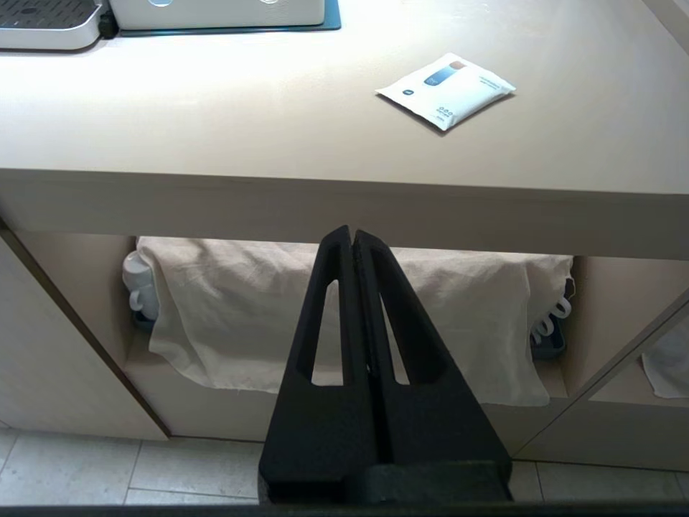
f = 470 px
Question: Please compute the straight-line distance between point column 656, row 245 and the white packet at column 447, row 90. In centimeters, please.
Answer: 27.0 cm

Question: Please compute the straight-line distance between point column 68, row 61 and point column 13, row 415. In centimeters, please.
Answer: 85.5 cm

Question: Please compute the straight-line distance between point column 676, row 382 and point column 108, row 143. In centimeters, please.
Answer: 96.4 cm

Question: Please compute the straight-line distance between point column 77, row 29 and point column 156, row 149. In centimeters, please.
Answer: 24.7 cm

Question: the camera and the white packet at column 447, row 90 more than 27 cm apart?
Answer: Yes

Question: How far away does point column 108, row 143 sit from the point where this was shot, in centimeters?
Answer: 46.3 cm

